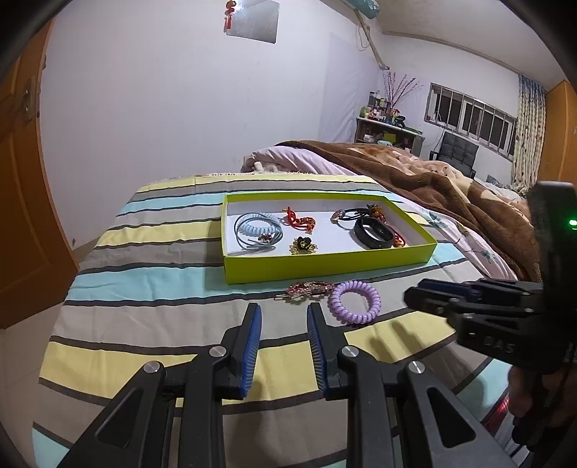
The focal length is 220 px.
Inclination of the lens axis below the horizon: 33 degrees
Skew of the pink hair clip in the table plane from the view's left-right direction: 9 degrees
